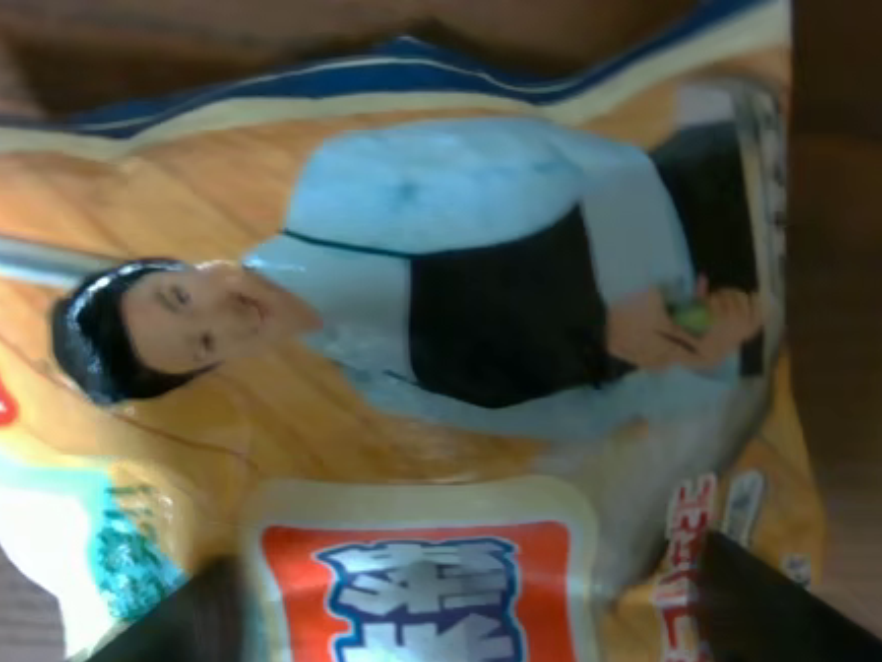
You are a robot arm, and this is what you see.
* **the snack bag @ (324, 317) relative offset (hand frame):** Left by 1 cm, then up by 4 cm, then back by 0 cm.
